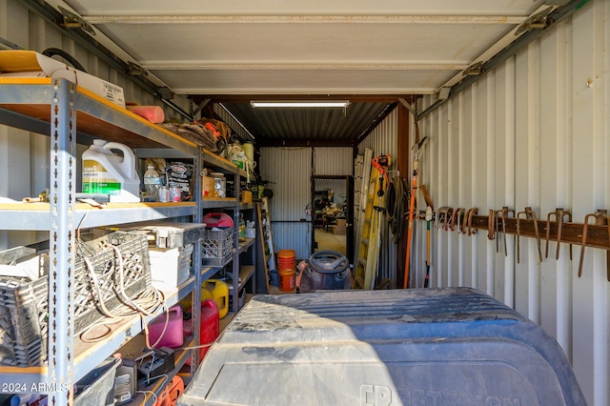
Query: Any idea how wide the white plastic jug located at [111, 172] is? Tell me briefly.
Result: 0.269 meters or so.
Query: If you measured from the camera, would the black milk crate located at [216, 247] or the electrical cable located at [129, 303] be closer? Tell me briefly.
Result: The electrical cable is closer to the camera.
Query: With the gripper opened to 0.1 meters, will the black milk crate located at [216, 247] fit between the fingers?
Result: no
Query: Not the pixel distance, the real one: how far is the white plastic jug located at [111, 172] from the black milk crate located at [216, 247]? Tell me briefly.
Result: 0.969 meters or so.
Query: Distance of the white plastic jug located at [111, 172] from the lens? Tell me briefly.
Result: It's roughly 1.196 meters from the lens.
